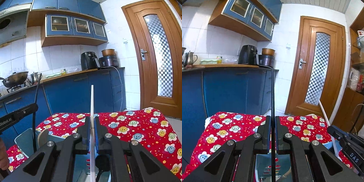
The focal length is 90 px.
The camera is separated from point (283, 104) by 157.9 centimetres.
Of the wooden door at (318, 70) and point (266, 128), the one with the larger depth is the wooden door at (318, 70).
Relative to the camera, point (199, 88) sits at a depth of 38.8 centimetres.
